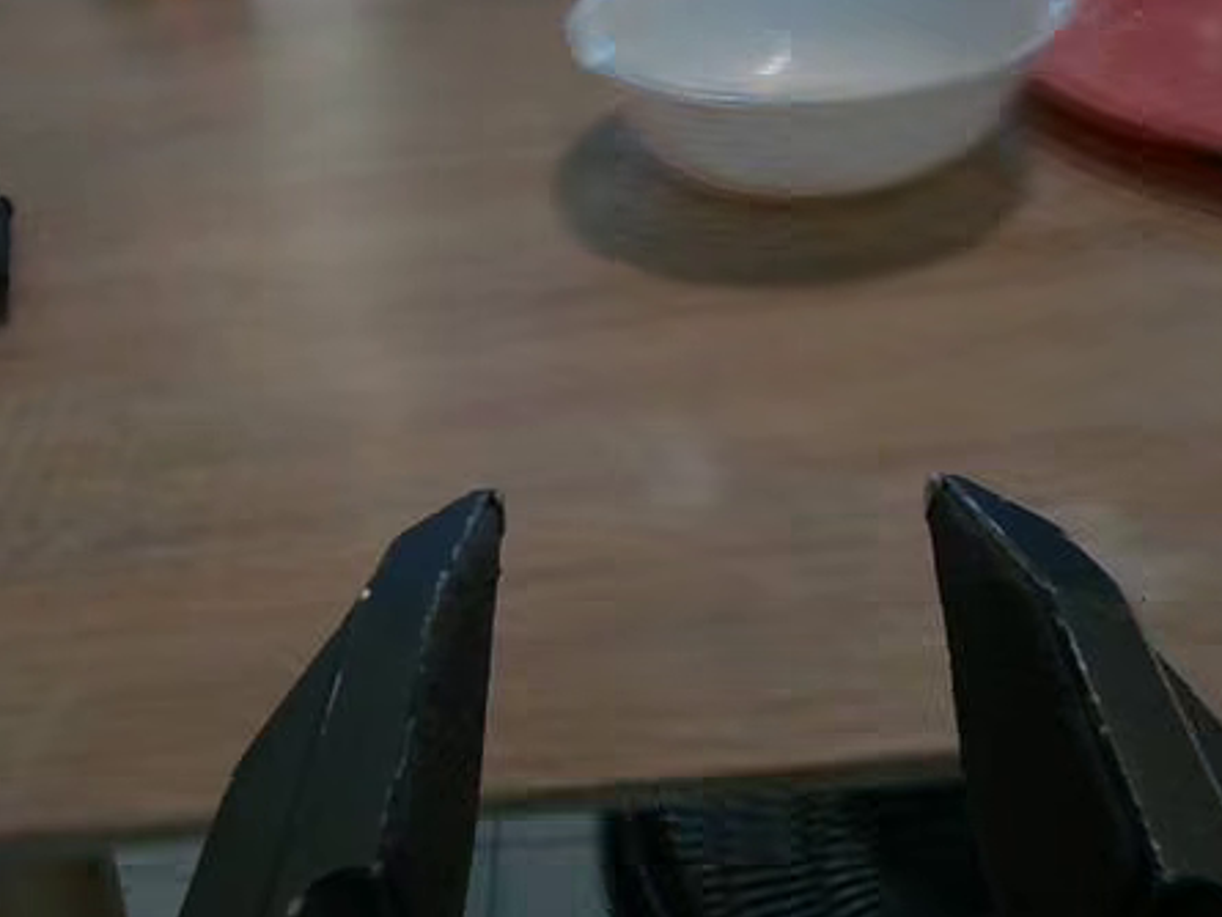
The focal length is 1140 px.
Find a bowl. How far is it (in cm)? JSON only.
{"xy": [844, 59], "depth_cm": 39.5}
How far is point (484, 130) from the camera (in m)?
0.410
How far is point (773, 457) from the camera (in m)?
0.253
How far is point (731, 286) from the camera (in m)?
0.310
